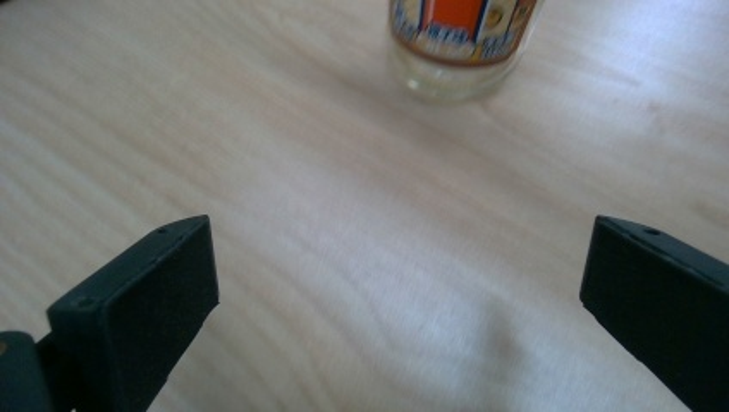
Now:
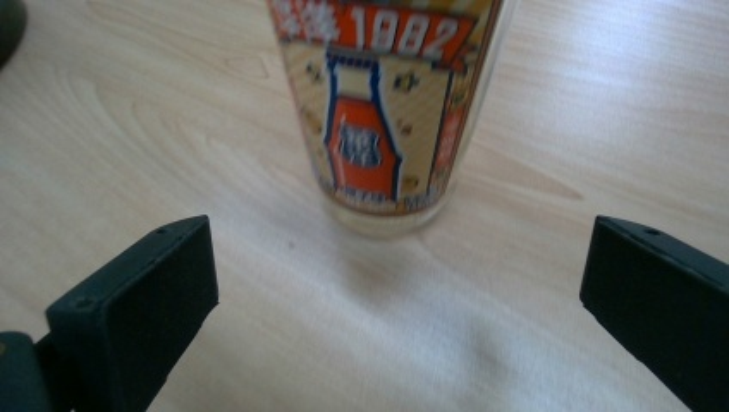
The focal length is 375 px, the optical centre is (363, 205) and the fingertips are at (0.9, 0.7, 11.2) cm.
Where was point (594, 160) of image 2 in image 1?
[653, 54]
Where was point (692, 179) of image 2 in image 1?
out of view
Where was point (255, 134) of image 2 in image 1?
[325, 15]
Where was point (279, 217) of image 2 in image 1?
[348, 81]
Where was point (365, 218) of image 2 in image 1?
[437, 74]
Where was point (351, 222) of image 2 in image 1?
[419, 85]
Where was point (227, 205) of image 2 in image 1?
[299, 70]
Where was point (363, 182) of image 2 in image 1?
[450, 15]
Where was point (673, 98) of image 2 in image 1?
out of view
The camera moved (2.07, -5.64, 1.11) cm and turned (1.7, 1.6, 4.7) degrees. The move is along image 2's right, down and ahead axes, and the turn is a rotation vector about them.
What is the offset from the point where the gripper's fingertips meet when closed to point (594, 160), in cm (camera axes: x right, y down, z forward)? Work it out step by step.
In image 1: (653, 54)
Lens distortion: small
With the camera's turn undone = (653, 54) rotated by (-1.7, -1.6, -4.7) degrees = (621, 48)
Parallax in y = 48 − 160 = -112 px
Pixels from centre = 48 − 205 = -157 px
Depth = (focal length × move down − pixels from centre × move ahead) ÷ parallax = (375 × (-5.64) − (-157) × 1.11) ÷ (-112) = (-2115 − (-174.27)) ÷ (-112) = -1940.73 ÷ (-112) = 17.3 cm
Right of the camera = (x − centre x) × depth ÷ focal length = (594 − 363) × 17.3 ÷ 375 = 10.7 cm
Down from the camera = (y − centre y) × depth ÷ focal length = (160 − 205) × 17.3 ÷ 375 = -2.1 cm
Offset = (right, down, depth) − fingertips = (10.7, -2.1, 17.3) − (0.9, 0.7, 11.2) = (9.8, -2.8, 6.1) cm
If I closed now, would that point be between the fingertips? no
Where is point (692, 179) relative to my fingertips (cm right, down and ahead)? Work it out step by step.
In image 1: out of view, so can't triangulate
Estimated depth ≈ 16.4 cm
Right of the camera = (x − centre x) × depth ÷ focal length = (692 − 363) × 16.4 ÷ 375 = 14.4 cm
Down from the camera = (y − centre y) × depth ÷ focal length = (179 − 205) × 16.4 ÷ 375 = -1.1 cm
Offset = (right, down, depth) − fingertips = (14.4, -1.1, 16.4) − (0.9, 0.7, 11.2) = (13.5, -1.8, 5.2) cm
If I closed now, would that point be between the fingertips? no
